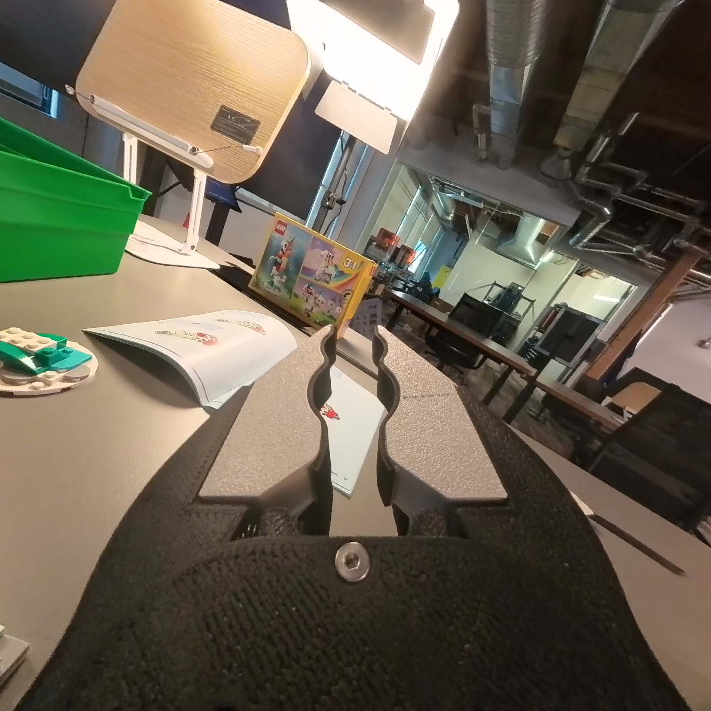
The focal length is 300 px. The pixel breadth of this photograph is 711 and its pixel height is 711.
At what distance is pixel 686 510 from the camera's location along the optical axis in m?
1.474

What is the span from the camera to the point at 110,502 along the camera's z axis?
0.458 ft

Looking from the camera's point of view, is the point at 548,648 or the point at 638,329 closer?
the point at 548,648

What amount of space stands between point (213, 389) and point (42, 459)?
0.340 feet

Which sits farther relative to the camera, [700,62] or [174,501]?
[700,62]

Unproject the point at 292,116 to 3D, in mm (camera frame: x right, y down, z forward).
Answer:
(-387, -1473, 1842)

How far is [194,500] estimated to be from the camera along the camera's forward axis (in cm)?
6.4

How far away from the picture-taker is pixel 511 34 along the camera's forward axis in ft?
7.399

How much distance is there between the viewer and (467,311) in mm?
3184

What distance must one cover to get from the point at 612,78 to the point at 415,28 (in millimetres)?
3197

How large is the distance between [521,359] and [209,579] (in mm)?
2651

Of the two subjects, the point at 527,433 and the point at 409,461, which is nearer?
the point at 409,461

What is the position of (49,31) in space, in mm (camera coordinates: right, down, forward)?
(-950, -1005, 924)

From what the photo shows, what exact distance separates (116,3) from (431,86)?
4.830 m

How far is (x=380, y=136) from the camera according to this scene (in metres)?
0.657

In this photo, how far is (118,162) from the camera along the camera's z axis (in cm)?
207.6

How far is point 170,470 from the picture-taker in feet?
0.229
